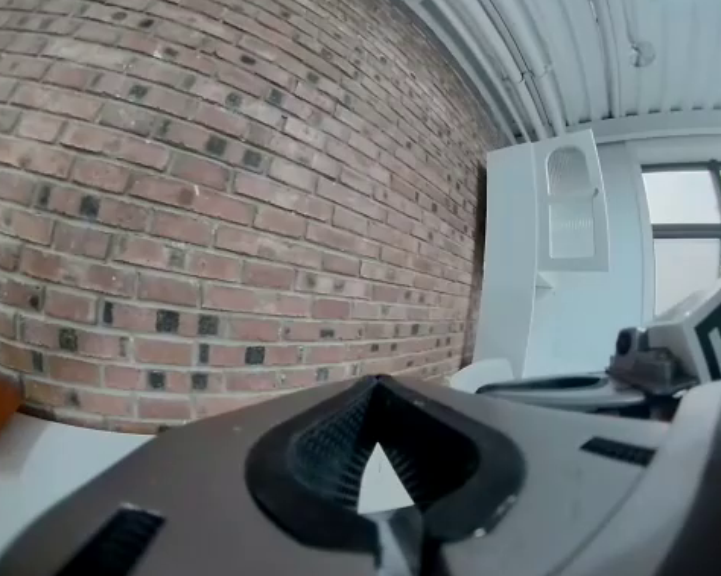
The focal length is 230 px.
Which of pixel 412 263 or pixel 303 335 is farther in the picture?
pixel 412 263

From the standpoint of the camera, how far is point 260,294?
1.525ft

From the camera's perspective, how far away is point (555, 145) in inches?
29.15

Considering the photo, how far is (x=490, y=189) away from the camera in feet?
3.270

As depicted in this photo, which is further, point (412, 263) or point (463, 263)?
point (463, 263)

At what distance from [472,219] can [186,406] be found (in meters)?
1.263

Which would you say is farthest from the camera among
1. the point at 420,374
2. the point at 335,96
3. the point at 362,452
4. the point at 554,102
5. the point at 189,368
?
the point at 554,102

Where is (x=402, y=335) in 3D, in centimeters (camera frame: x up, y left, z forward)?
(-16.0, -14.0, 76.3)

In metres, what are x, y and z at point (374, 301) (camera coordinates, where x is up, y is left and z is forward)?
(-0.041, -0.042, 0.670)

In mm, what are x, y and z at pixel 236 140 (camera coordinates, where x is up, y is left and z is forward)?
(299, 261, 387)

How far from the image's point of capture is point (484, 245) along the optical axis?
1.151 metres

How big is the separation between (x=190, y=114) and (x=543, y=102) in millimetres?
2028

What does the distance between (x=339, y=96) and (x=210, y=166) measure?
1.355 feet

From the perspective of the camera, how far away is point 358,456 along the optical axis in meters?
0.087

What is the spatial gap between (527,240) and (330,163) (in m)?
0.879

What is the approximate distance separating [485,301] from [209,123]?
1163mm

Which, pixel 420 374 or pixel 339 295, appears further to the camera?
pixel 420 374

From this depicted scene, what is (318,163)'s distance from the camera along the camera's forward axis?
20.09 inches

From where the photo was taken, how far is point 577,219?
2.285ft

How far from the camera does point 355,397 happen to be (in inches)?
3.52

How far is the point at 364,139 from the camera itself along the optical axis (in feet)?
1.926

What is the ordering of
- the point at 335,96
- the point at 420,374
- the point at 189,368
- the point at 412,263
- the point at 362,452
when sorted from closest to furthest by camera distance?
the point at 362,452, the point at 189,368, the point at 335,96, the point at 412,263, the point at 420,374

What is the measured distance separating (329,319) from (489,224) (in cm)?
90.8
